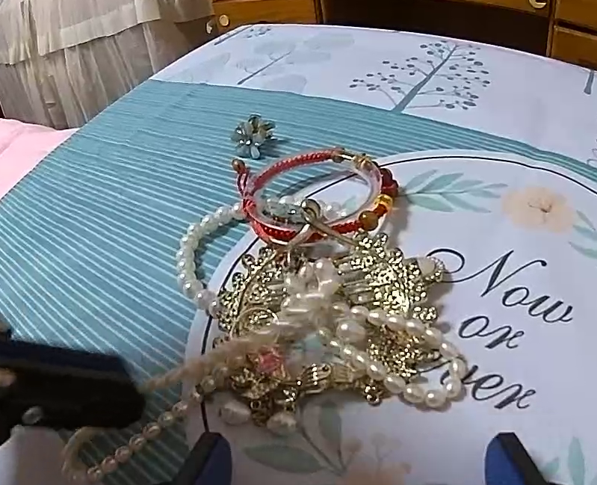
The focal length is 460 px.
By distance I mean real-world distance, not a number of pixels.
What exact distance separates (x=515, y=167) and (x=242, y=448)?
0.563 feet

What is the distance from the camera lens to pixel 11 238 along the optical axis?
0.251 m

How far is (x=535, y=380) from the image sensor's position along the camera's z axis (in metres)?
0.123

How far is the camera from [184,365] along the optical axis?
150 mm

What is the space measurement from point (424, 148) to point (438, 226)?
0.191 ft

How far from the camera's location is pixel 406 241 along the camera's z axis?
0.574ft

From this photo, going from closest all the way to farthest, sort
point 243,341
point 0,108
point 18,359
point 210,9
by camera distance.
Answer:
point 18,359
point 243,341
point 210,9
point 0,108

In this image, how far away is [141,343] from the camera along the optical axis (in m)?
0.166

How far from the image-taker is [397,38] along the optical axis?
1.120 ft

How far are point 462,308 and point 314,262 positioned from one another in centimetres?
5.3

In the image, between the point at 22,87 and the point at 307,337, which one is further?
the point at 22,87

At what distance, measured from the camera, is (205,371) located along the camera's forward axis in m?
0.145

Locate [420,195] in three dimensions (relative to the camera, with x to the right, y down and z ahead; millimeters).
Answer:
(53, -21, 195)

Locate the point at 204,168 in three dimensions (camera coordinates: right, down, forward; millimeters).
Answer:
(-51, -41, 244)

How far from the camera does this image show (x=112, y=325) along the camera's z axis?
17.6cm

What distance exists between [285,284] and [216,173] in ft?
0.339

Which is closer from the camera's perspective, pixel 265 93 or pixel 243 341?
pixel 243 341
